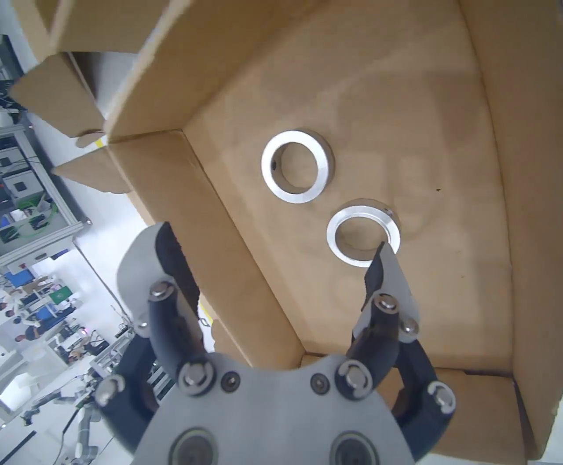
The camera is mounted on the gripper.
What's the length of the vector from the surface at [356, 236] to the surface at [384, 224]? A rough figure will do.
~3 cm

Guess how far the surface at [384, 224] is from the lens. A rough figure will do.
~14 cm

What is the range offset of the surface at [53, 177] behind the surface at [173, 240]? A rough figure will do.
~214 cm

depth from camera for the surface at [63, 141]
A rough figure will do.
~180 cm

